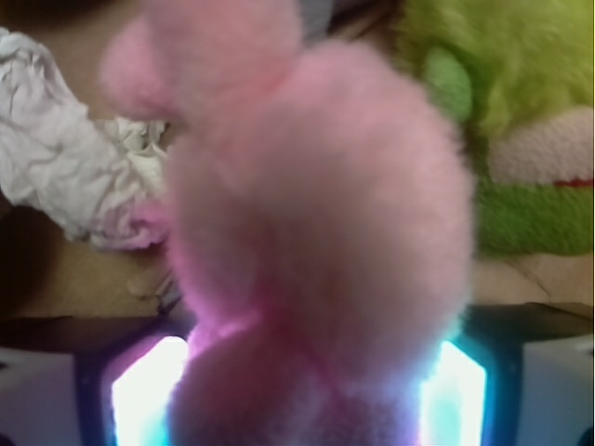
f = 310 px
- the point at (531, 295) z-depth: 3 inches.
